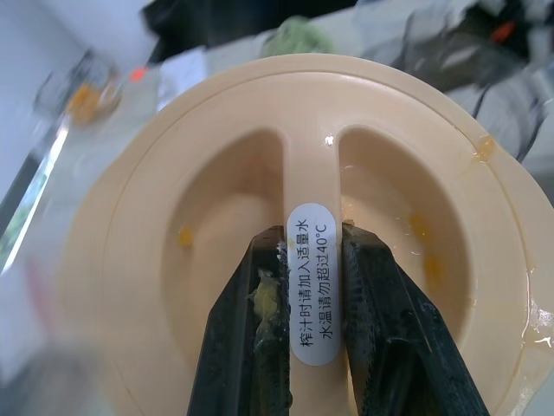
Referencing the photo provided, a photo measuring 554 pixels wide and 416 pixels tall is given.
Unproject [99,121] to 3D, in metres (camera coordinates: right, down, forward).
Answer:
(-0.349, -0.169, 0.664)

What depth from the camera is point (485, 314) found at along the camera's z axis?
94 millimetres

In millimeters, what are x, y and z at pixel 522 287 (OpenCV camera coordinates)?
(68, 22, 94)

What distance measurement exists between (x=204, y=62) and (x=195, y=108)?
1.901ft

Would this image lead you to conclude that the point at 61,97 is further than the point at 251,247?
Yes

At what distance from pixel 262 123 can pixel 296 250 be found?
0.04 m

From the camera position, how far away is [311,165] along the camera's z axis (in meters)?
0.10

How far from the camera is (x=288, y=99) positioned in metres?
0.11

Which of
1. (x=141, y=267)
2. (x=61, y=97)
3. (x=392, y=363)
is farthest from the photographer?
(x=61, y=97)

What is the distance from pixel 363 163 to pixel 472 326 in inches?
2.37

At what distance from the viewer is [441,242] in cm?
11.0

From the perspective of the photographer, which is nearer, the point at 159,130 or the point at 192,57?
the point at 159,130

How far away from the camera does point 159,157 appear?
109 mm

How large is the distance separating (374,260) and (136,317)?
66 millimetres

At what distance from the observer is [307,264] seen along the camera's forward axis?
0.282 feet

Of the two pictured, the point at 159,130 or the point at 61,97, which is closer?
the point at 159,130

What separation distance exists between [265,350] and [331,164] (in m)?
0.06

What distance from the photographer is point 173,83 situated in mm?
621

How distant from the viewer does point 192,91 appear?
0.12 metres

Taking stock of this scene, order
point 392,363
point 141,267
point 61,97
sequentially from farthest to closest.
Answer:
point 61,97 > point 141,267 > point 392,363

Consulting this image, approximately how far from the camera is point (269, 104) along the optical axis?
0.11m

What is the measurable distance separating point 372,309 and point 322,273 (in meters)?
0.02

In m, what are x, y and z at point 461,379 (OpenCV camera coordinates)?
(0.030, 0.028, 0.054)
